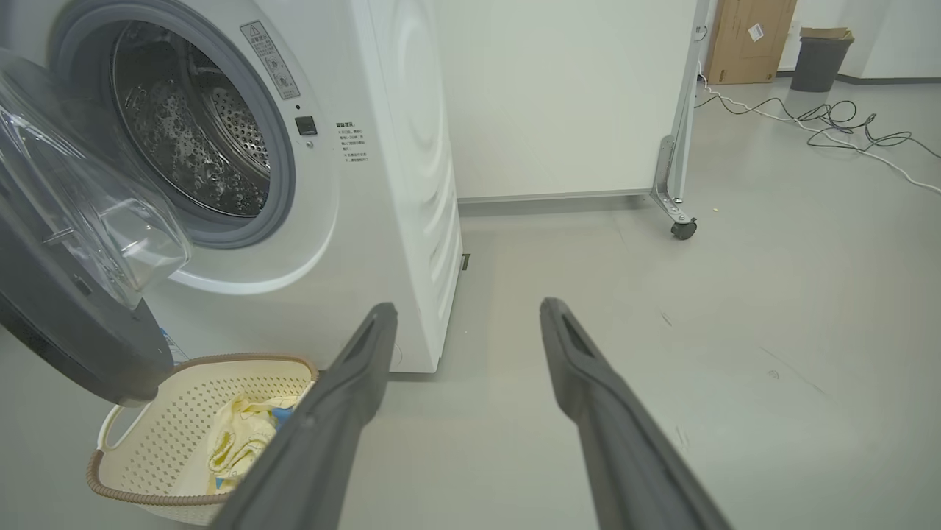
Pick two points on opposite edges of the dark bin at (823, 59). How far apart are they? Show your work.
True size ≈ 23.2 cm
Endpoints: (799, 55), (841, 63)
Size in pixels = √((841 - 799)² + (63 - 55)²) = 43 px
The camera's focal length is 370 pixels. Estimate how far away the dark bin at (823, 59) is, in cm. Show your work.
Depth = focal length × true size / size in pixels = 370 × 23.2 / 43 = 199.6 cm
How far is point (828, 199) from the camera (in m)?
1.068
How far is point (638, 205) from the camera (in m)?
1.151
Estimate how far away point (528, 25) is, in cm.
86.4
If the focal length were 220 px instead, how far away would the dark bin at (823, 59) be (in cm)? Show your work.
Depth = focal length × true size / size in pixels = 220 × 23.2 / 43 = 118.7 cm
